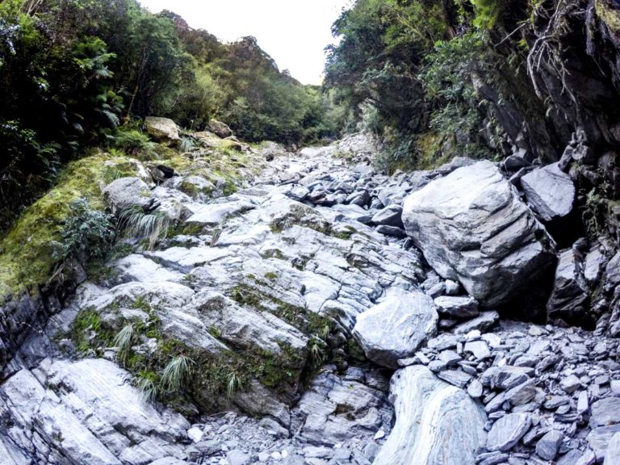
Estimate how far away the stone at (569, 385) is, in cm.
355.9
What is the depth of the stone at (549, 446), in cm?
304.3
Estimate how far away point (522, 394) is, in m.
3.654
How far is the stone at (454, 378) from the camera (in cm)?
416.0
